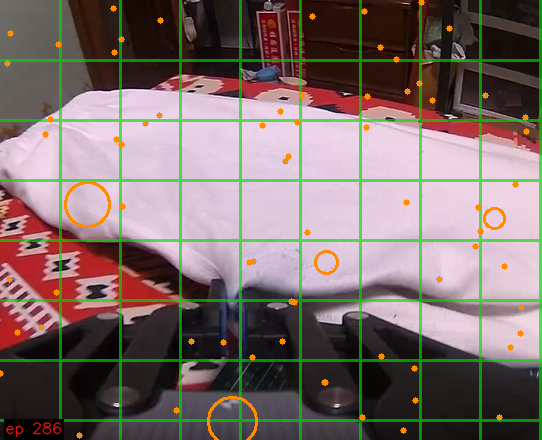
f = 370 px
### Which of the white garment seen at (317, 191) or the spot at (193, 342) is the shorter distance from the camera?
The nearer one is the spot at (193, 342).

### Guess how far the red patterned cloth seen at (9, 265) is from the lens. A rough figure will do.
I'd say 225 mm.

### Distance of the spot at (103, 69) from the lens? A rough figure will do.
1311 mm from the camera.

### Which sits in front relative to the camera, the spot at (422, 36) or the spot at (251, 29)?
The spot at (422, 36) is nearer.

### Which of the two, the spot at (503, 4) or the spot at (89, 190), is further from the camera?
The spot at (503, 4) is further.

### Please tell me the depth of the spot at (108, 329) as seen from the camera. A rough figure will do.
About 77 mm from the camera.

